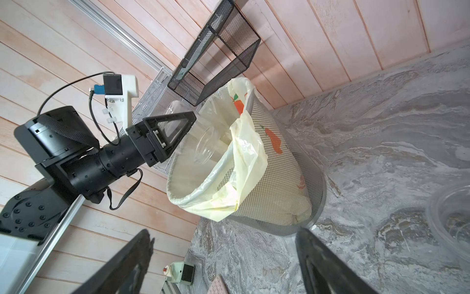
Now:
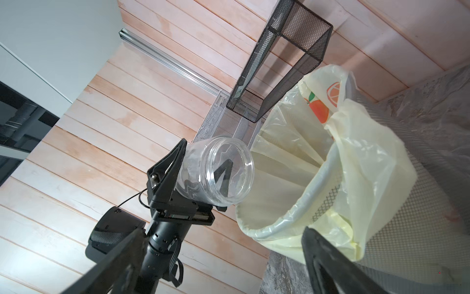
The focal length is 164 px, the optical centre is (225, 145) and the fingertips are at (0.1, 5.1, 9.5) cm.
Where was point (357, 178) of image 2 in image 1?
[240, 163]
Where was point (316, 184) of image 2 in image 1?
[219, 166]
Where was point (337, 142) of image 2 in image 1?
[233, 140]
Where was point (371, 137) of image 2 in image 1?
[249, 139]
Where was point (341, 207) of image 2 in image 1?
[233, 181]
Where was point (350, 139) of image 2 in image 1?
[239, 139]
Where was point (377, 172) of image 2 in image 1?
[250, 160]
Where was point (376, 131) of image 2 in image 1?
[252, 136]
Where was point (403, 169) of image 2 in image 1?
[262, 159]
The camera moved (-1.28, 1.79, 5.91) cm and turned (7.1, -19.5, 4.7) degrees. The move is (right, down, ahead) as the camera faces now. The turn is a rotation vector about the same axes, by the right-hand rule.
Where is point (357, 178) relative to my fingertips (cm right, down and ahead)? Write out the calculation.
In image 1: (240, 163)
Lens distortion: small
With the camera's turn undone = (240, 163) rotated by (-7.1, 19.5, -4.7) degrees = (304, 183)
Disparity in x = 304 - 357 = -53 px
Pixels from centre = 304 - 225 = 79 px
Depth = (focal length * move right - pixels from centre * move ahead) / disparity = (164 * (-1.28) - 79 * 5.91) / (-53) = (-209.92 - 466.89) / (-53) = -676.81 / (-53) = 12.8 cm
Right of the camera: about 10.3 cm
Down from the camera: about 2.4 cm
From the fingertips = (right, down, depth) - fingertips = (10.3, 2.4, 12.8) - (0.1, 5.1, 9.5) = (10.2, -2.7, 3.3) cm
Between the fingers? no
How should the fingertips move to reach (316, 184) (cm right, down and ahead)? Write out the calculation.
In image 1: (219, 166)
Lens distortion: small
With the camera's turn undone = (219, 166) rotated by (-7.1, 19.5, -4.7) degrees = (280, 187)
Disparity in x = 280 - 316 = -36 px
Pixels from centre = 280 - 225 = 55 px
Depth = (focal length * move right - pixels from centre * move ahead) / disparity = (164 * (-1.28) - 55 * 5.91) / (-36) = (-209.92 - 325.05) / (-36) = -534.97 / (-36) = 14.9 cm
Right of the camera: about 8.3 cm
Down from the camera: about 3.3 cm
From the fingertips = (right, down, depth) - fingertips = (8.3, 3.3, 14.9) - (0.1, 5.1, 9.5) = (8.2, -1.8, 5.4) cm
Between the fingers? no
